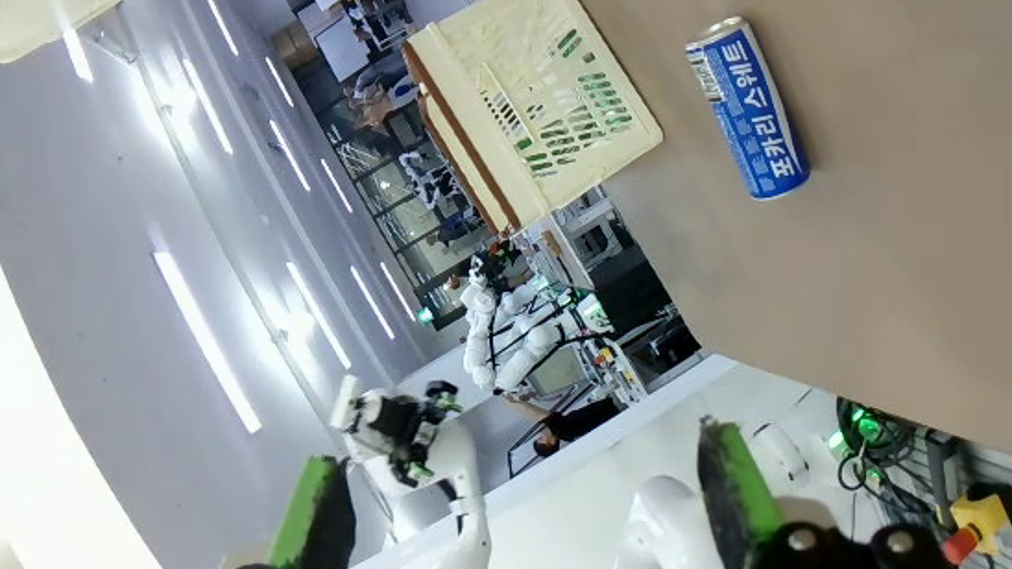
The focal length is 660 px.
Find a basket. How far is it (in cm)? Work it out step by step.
Pixel: (534, 111)
Endpoints: (470, 8), (583, 190)
Size in the image = √((583 - 470)² + (190 - 8)²) = 214 px
Physical size ≈ 24.8 cm
Depth = focal length × physical size / size in the image = 660 × 24.8 / 214 = 76.5 cm
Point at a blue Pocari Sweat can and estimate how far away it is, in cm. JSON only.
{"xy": [726, 60], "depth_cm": 44.6}
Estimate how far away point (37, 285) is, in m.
2.040
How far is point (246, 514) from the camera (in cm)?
275.7
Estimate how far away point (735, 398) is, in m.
1.956
